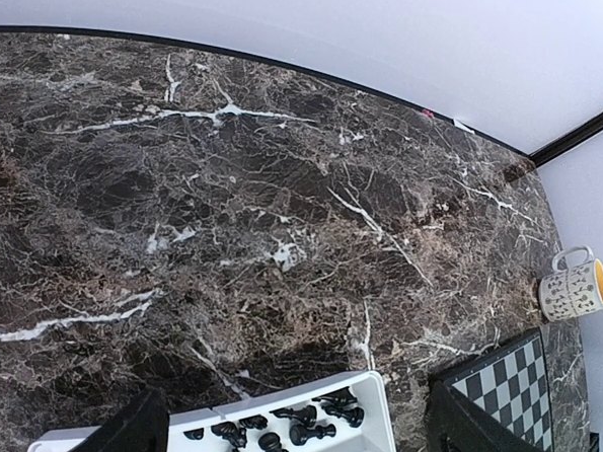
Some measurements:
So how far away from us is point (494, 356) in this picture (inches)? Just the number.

15.0

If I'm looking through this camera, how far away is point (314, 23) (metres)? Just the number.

0.383

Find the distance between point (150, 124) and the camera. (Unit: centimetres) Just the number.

29.8

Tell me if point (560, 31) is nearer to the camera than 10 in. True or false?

False.

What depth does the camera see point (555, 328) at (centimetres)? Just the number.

51.9

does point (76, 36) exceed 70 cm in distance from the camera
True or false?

False.

